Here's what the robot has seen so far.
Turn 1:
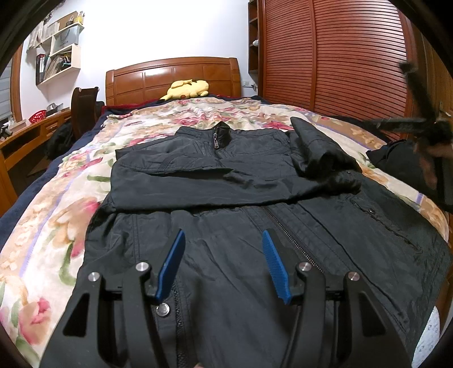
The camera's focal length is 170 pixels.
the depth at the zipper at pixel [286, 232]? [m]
0.193
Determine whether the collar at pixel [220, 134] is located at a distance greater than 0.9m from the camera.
No.
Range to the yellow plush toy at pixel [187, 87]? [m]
1.425
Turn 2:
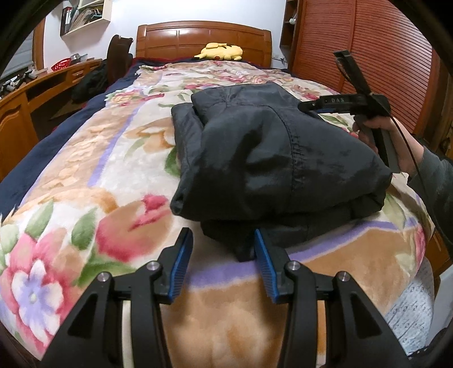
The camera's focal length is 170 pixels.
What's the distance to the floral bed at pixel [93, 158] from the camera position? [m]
0.226
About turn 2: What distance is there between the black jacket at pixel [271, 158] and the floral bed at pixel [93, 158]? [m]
0.277
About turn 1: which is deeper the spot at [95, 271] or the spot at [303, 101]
spot at [303, 101]
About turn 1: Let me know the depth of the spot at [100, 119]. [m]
1.123
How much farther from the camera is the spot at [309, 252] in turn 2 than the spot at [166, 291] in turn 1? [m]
0.066
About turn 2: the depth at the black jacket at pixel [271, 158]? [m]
0.105
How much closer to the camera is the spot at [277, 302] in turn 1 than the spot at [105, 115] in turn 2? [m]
0.237
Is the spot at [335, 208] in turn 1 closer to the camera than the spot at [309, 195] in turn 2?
No.
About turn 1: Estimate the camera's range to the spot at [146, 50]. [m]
1.284
